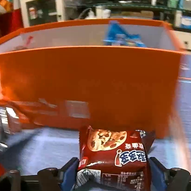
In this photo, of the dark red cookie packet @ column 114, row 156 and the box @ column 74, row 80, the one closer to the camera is the dark red cookie packet.
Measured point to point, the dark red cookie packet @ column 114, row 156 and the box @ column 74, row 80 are 0.080m apart.
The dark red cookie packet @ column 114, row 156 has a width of 0.052m.
